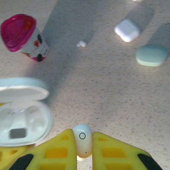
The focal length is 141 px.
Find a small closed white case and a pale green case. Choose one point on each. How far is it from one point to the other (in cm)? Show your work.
Small closed white case: pixel (127, 30), depth ≈ 32.7 cm
Pale green case: pixel (151, 55), depth ≈ 28.4 cm
Gap in the image plane ≈ 7.7 cm
Depth gap = 32.7 - 28.4 = 4.3 cm
Distance = sqrt(gap in the image plane^2 + depth gap^2) = sqrt(7.7^2 + 4.3^2) = 8.8 cm
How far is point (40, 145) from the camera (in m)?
0.072
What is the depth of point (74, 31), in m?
0.409
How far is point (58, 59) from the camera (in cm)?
39.6
